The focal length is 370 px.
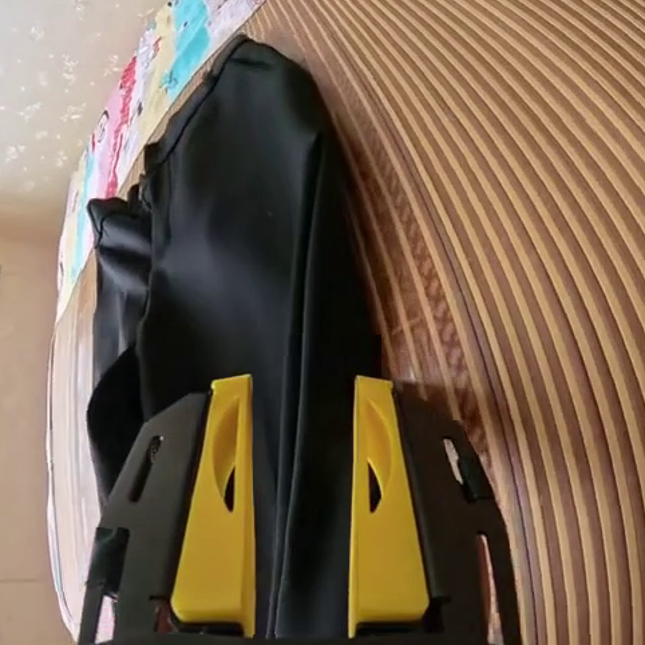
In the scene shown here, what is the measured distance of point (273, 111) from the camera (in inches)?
12.46

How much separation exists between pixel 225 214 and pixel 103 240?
31.7 centimetres

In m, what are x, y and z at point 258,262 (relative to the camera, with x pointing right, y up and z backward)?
(-0.048, 0.046, -0.285)

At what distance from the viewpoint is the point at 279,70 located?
0.336m

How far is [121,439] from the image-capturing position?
0.311 metres

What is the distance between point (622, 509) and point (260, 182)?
323mm

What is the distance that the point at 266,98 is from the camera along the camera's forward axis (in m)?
0.328

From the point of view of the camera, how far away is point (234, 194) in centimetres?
32.9

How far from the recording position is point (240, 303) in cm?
29.3

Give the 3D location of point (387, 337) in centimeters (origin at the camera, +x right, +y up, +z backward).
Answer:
(3.7, -0.8, -21.5)

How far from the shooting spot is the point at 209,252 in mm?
332

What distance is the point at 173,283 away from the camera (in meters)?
0.374

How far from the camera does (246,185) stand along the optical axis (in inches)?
12.65

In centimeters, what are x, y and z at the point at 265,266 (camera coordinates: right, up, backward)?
(-4.2, 4.2, -28.0)
